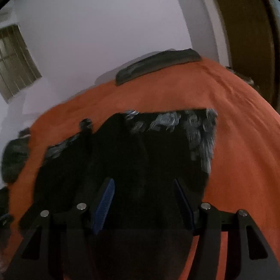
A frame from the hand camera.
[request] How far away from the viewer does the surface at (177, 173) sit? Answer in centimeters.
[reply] 23.6
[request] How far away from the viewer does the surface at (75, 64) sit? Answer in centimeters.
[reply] 100.5
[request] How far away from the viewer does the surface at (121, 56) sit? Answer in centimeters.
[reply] 101.3
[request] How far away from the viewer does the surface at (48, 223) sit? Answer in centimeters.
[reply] 5.5
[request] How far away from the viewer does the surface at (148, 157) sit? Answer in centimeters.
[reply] 28.5
